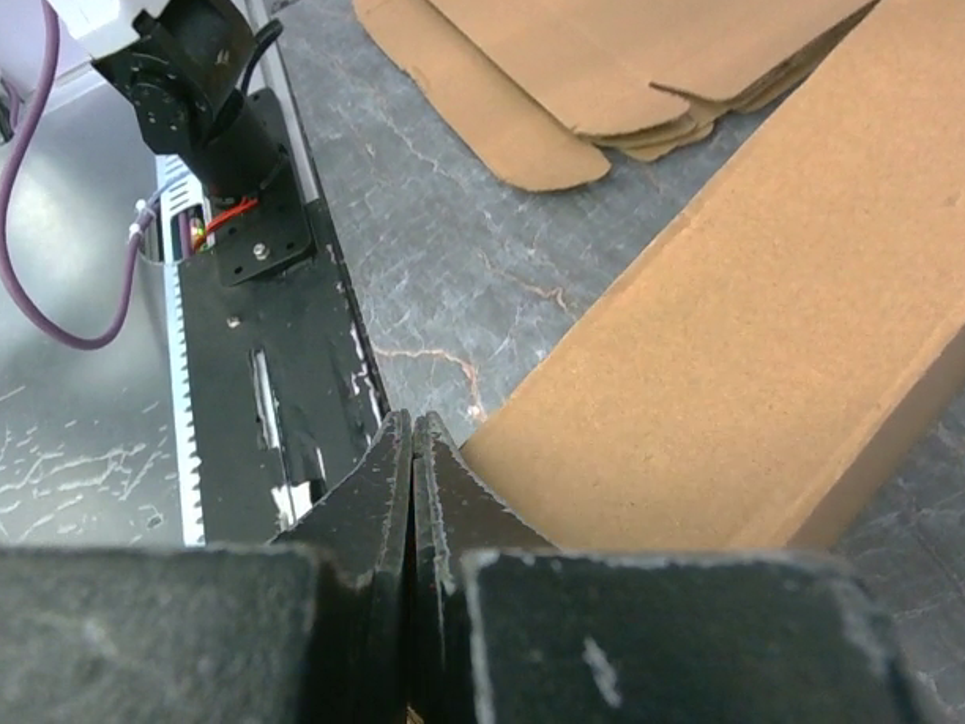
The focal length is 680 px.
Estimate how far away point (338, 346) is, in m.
0.414
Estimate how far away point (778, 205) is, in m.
0.152
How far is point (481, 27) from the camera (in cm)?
50.0
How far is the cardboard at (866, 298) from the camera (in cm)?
14.0
